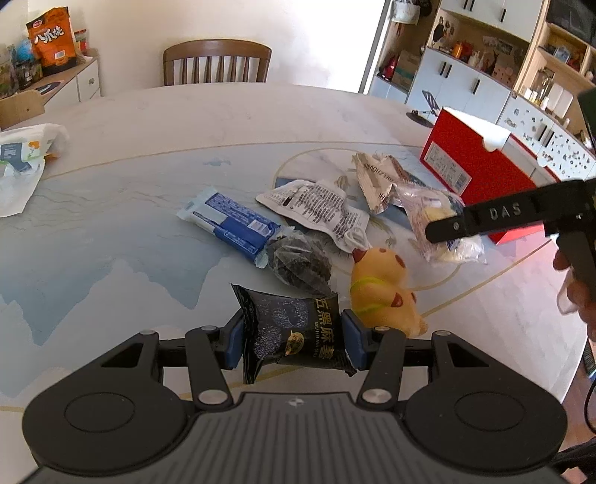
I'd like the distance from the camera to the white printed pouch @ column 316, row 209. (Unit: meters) about 0.234 m
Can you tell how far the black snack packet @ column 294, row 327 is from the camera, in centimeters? about 11.2 cm
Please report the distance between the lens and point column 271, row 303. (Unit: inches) about 4.7 in
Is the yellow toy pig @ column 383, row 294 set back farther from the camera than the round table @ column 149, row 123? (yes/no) no
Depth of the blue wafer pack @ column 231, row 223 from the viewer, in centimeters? about 20.3 cm
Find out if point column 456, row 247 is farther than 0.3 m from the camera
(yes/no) no
